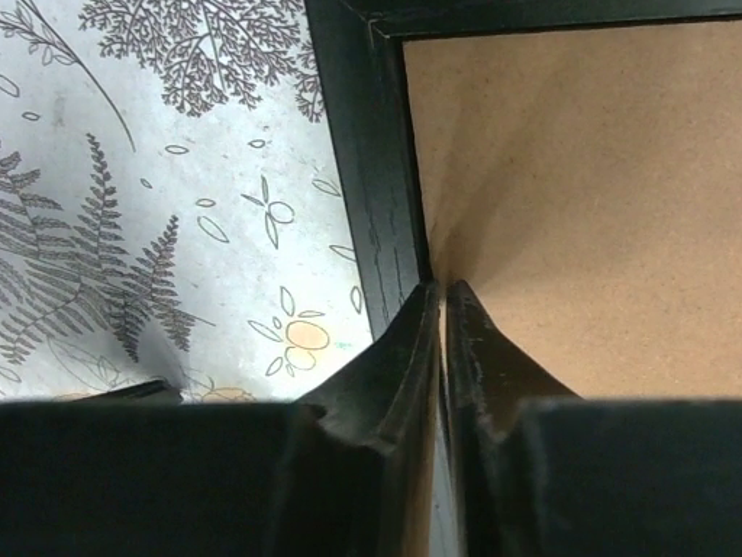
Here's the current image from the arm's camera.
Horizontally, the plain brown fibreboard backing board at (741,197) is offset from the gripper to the right.
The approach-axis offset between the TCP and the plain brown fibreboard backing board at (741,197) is 0.8 centimeters.
